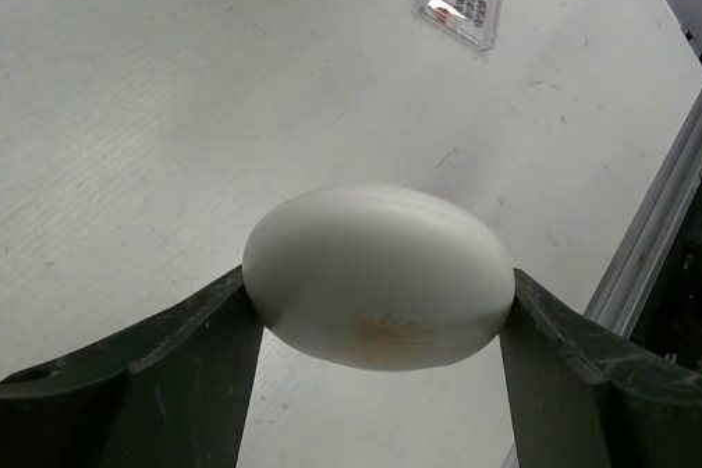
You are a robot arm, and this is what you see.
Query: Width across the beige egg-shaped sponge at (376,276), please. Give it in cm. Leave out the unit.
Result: 5.3
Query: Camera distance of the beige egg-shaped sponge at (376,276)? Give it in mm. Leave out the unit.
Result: 95
